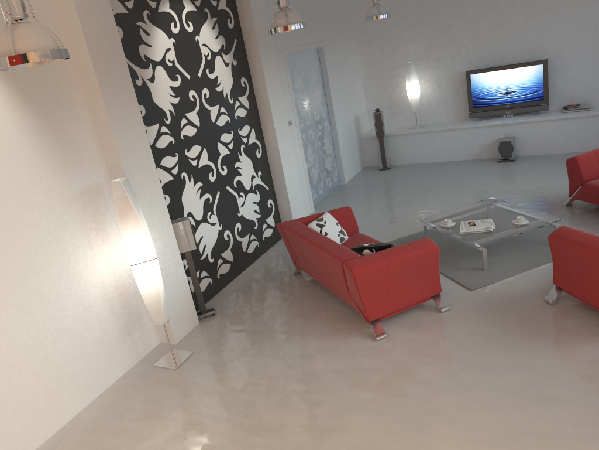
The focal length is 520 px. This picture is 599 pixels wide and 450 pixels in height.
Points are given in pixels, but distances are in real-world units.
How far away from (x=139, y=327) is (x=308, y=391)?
1.89m

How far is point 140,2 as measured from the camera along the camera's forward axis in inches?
201

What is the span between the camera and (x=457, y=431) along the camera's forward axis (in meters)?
3.41

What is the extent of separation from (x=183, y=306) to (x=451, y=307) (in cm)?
265

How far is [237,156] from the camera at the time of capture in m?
6.55

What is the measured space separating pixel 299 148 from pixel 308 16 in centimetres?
223

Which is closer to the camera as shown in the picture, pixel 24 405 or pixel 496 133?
pixel 24 405

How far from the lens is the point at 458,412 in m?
3.57

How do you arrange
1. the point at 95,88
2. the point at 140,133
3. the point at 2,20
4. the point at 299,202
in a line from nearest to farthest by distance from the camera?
the point at 2,20
the point at 95,88
the point at 140,133
the point at 299,202

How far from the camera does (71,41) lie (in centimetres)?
433

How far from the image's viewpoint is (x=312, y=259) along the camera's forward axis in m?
5.30

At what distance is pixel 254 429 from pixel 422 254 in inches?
81.9

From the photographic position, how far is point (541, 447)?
3163 mm

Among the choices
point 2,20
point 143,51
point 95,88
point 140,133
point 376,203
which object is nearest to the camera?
point 2,20

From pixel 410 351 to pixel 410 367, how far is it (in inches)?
8.7

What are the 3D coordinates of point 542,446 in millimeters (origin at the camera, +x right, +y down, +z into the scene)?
(1488, 1352, 3175)

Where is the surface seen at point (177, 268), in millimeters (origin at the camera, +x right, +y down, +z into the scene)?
(-1229, 433, 5227)

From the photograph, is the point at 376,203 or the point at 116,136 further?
the point at 376,203

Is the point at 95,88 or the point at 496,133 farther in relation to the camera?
the point at 496,133

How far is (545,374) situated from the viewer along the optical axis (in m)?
3.78

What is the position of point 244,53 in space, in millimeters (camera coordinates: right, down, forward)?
(-717, -2227, 6730)

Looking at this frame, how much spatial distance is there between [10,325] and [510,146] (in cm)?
803

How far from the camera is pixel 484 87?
31.1 ft
